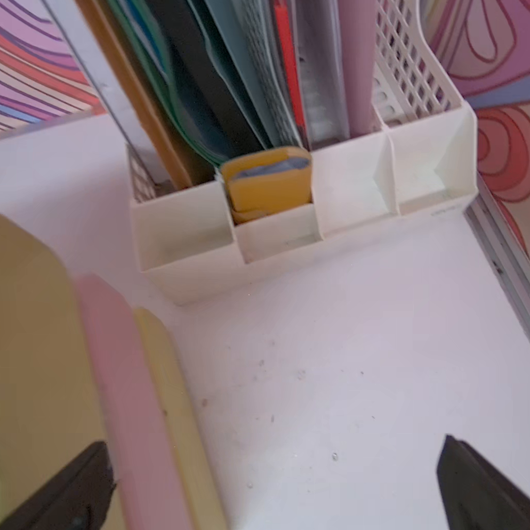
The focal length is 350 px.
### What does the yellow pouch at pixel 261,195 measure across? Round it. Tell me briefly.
In reality, the yellow pouch at pixel 261,195 is 0.07m wide.

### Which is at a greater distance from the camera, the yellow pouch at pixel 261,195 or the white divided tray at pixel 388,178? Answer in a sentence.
Of the yellow pouch at pixel 261,195 and the white divided tray at pixel 388,178, the one sitting further away is the white divided tray.

